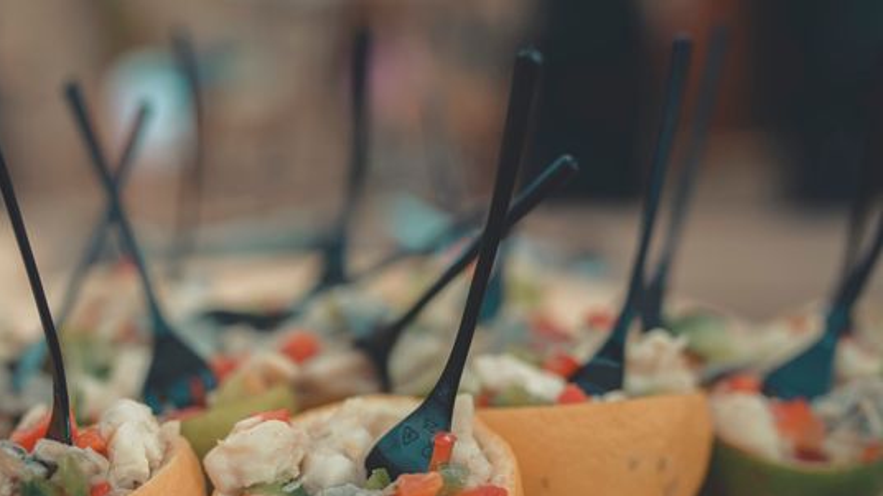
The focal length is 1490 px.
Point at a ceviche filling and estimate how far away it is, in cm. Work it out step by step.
Pixel: (340, 491)
Edge pixels: (211, 478), (504, 491)
Span in the image = sqrt((504 - 211)^2 + (491 - 478)^2) = 293 px
Physical span ≈ 7.2 cm
Distance from the camera = focal length * physical span / span in the image = 1490 * 7.2 / 293 = 36.6 cm
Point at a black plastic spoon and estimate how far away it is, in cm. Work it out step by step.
Pixel: (443, 393)
Edge pixels: (394, 478), (539, 56)
Span in the image = sqrt((539 - 394)^2 + (478 - 56)^2) = 446 px
Physical span ≈ 11.1 cm
Distance from the camera = focal length * physical span / span in the image = 1490 * 11.1 / 446 = 37.1 cm
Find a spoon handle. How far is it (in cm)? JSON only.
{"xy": [18, 229], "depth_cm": 36.0}
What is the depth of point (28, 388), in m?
0.466
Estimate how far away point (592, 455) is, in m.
0.395
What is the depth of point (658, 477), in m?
0.404
